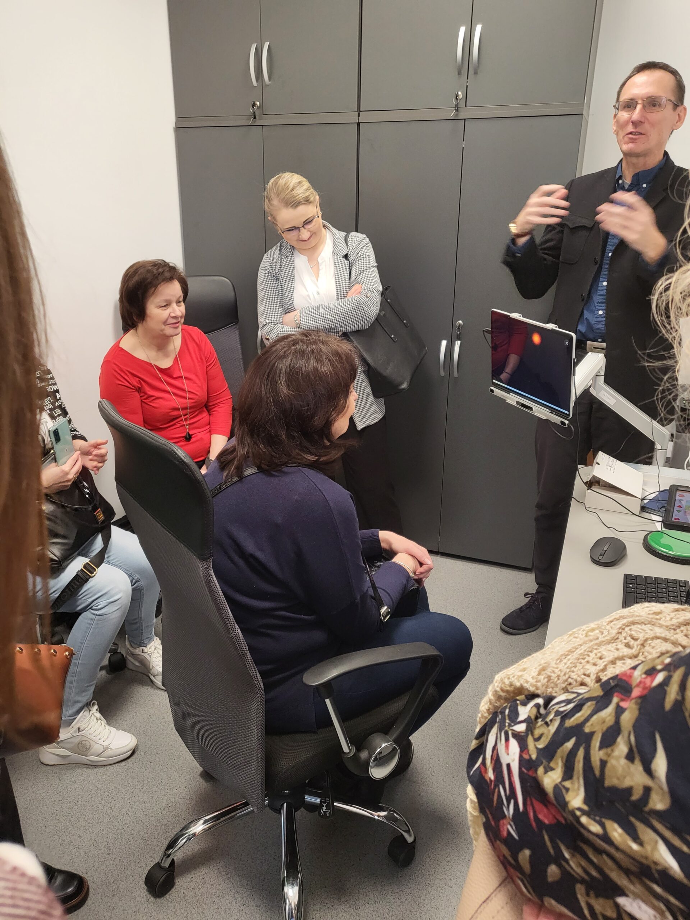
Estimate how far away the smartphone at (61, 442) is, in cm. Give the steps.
Edge pixels: (56, 422), (66, 462)
True size across the view ~ 11.0 cm
Size in pixels = sqrt((66 - 56)**2 + (462 - 422)**2) = 41 px
Focal length ~ 690 px
Distance = focal length * true size / size in pixels = 690 * 11.0 / 41 = 185.1 cm
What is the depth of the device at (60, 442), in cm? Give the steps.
Edge pixels: (57, 421), (66, 462)
True size across the view ~ 11.0 cm
Size in pixels = sqrt((66 - 57)**2 + (462 - 421)**2) = 42 px
Distance = focal length * true size / size in pixels = 690 * 11.0 / 42 = 180.7 cm
